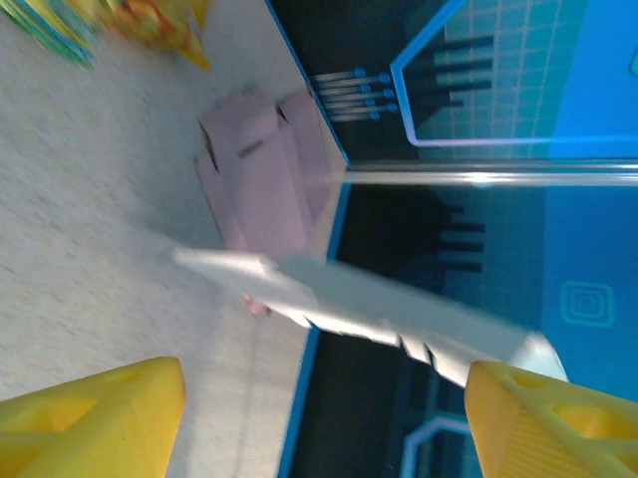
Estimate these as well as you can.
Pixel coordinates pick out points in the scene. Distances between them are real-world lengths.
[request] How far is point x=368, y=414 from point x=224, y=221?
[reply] Around 47.5 centimeters.
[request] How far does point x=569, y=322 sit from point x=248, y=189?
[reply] I'd say 59.2 centimeters.
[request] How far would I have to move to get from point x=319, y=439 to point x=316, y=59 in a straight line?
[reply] Straight line: 69.3 centimeters.
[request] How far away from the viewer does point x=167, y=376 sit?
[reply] I'd estimate 8.5 centimeters.
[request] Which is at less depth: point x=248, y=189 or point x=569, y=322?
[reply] I'd say point x=248, y=189.
